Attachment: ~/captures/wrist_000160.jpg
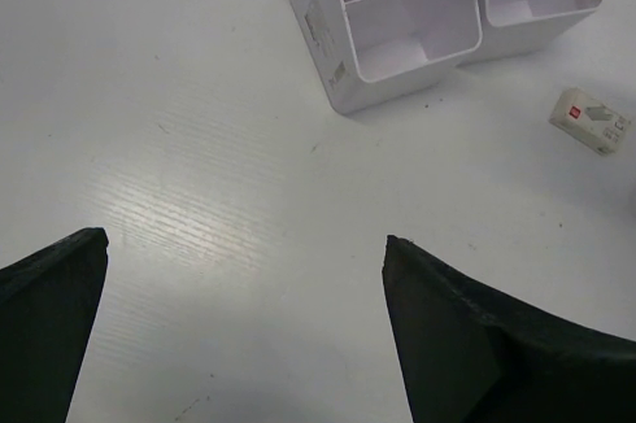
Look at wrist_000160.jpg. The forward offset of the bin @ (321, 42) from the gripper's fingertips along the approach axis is 23.6 cm.
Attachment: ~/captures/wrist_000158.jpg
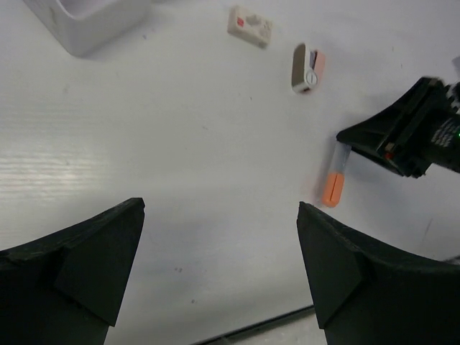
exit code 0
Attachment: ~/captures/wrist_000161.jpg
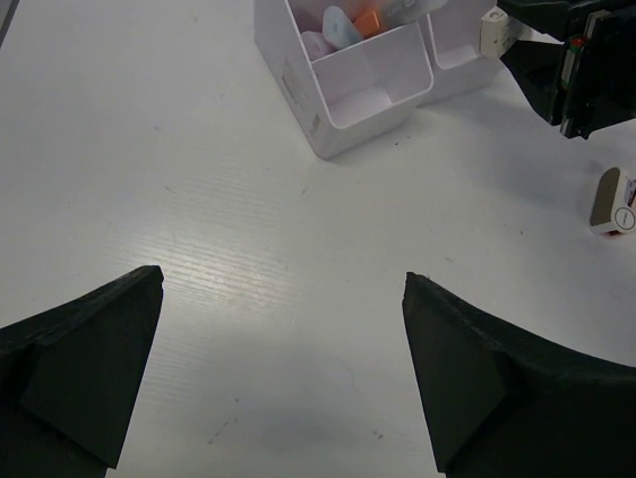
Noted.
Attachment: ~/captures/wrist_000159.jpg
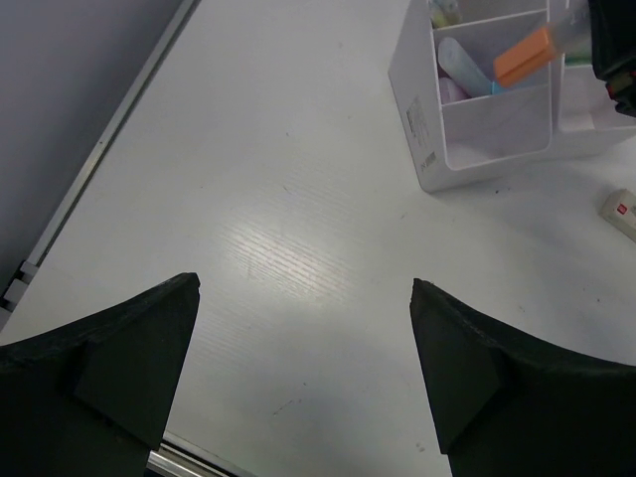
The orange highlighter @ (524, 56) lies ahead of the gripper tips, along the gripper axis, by 16.6 cm.
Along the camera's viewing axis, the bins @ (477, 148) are 38.4 cm out.
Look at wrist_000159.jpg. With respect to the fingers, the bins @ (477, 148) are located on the right.
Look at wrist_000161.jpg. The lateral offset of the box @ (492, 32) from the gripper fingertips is 14.4 cm to the right.
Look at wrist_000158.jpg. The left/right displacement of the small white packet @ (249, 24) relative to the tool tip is 2.8 cm to the right.
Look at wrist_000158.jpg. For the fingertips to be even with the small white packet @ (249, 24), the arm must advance 28.0 cm.
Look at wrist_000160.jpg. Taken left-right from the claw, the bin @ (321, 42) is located 4.7 cm to the right.
